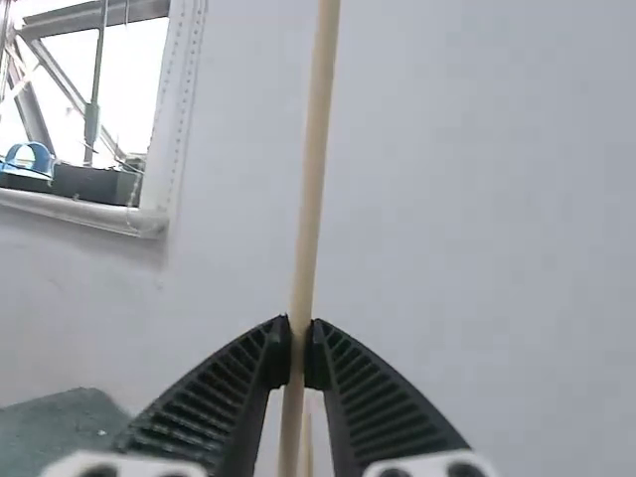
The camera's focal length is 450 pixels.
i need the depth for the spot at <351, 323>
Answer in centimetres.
Looks like 42.4 centimetres.

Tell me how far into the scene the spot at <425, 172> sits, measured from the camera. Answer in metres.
Roughly 0.392 metres.

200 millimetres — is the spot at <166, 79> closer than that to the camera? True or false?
false

